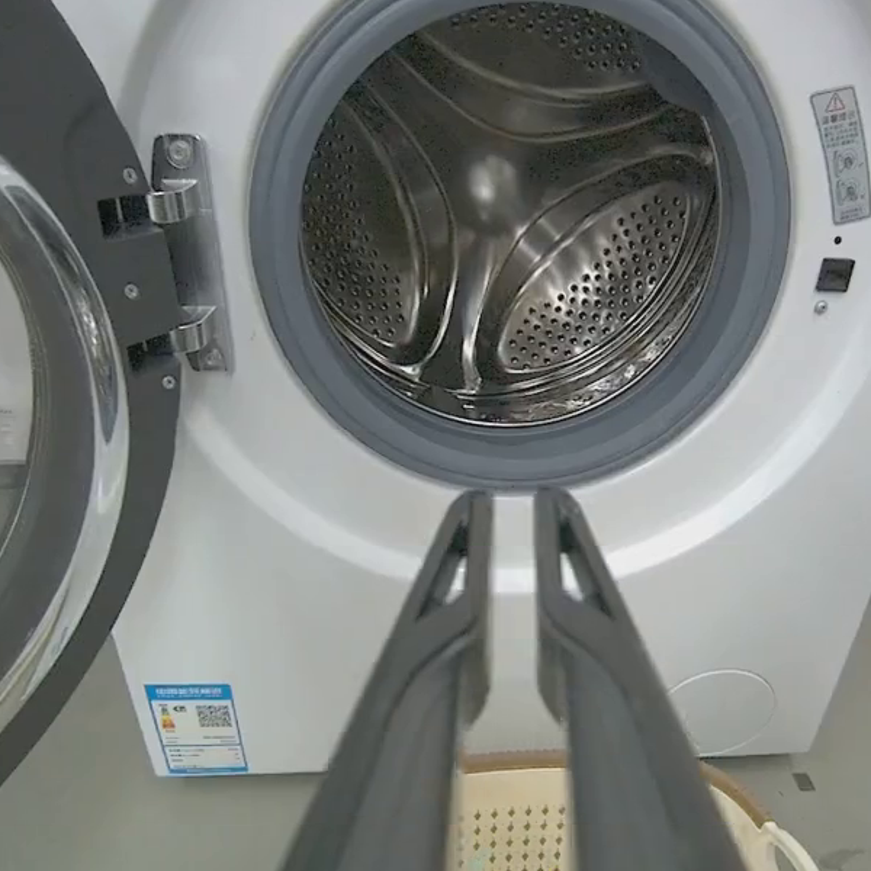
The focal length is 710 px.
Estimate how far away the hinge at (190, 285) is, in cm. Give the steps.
Physical size ≈ 13.8 cm
Edge pixels: (169, 133), (202, 369)
Size in the image = √((202 − 169)² + (369 − 133)²) = 238 px
Depth = focal length × physical size ÷ size in the image = 710 × 13.8 ÷ 238 = 41.2 cm
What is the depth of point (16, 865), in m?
0.563
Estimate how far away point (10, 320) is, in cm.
29.7
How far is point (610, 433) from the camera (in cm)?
51.6
